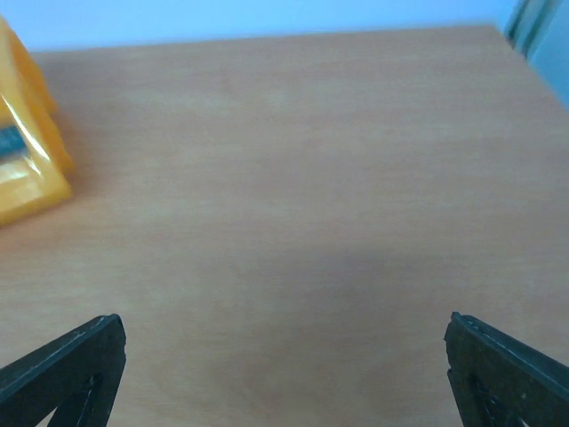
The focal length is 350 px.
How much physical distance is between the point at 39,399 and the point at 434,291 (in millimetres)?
186

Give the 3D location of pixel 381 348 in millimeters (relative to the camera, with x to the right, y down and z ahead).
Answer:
(51, 70, 178)

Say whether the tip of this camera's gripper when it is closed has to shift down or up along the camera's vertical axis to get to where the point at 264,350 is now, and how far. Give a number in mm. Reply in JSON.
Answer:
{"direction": "down", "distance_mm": 39}

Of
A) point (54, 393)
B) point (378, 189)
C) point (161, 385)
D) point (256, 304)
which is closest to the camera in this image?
point (54, 393)

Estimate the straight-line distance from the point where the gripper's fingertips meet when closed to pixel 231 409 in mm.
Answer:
95

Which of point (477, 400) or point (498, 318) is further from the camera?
point (498, 318)

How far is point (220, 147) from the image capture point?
27.4 cm

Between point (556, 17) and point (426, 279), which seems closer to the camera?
point (426, 279)

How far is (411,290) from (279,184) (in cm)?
11.1

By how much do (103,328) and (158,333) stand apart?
0.112 meters

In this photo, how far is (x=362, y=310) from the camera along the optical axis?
0.626ft

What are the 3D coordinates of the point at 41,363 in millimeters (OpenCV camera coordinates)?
(-46, 29, 66)

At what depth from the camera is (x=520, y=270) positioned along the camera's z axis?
0.200 metres

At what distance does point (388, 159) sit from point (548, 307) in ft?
0.434

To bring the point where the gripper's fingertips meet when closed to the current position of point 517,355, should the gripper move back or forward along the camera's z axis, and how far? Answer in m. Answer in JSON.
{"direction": "back", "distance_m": 0.028}

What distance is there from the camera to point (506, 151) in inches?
10.12

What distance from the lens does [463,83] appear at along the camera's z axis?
310mm

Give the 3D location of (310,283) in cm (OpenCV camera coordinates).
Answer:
(1.7, 4.2, 20.2)

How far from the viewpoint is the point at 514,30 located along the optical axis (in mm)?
388

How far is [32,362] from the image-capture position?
0.217 ft

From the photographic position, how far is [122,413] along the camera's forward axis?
0.545ft

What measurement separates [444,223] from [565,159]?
0.115 meters

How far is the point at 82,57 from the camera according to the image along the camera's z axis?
1.209ft

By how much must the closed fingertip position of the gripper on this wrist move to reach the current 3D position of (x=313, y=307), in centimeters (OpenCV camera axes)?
(1.7, 1.9, 9.8)

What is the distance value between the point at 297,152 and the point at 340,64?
0.127 metres

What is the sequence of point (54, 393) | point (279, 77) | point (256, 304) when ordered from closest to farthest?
point (54, 393), point (256, 304), point (279, 77)

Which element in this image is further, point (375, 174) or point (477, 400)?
point (375, 174)
